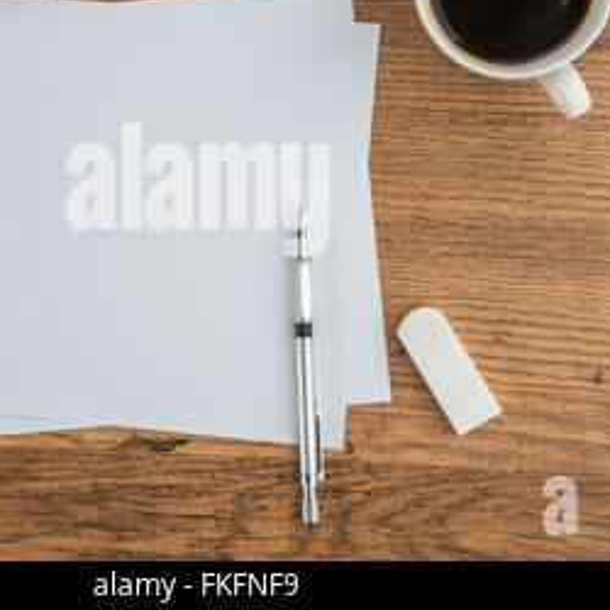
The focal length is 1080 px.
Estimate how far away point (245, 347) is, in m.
0.538
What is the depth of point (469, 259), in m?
0.532
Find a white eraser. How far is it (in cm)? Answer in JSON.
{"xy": [447, 369], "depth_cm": 52.6}
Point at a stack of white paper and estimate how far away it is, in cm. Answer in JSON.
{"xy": [81, 223], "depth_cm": 54.7}
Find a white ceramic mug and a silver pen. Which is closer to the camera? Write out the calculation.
White ceramic mug: pixel (579, 37), depth ≈ 47.8 cm
Silver pen: pixel (308, 384), depth ≈ 52.8 cm
Depths: 47.8 < 52.8
Answer: white ceramic mug
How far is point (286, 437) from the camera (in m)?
0.538
